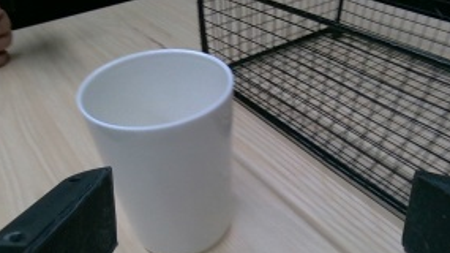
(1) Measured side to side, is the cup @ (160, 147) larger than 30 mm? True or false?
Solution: true
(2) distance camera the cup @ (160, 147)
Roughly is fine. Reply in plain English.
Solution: The distance between the lens and the cup @ (160, 147) is 0.14 m.
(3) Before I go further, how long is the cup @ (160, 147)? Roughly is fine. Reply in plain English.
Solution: At full length, the cup @ (160, 147) measures close to 0.11 m.
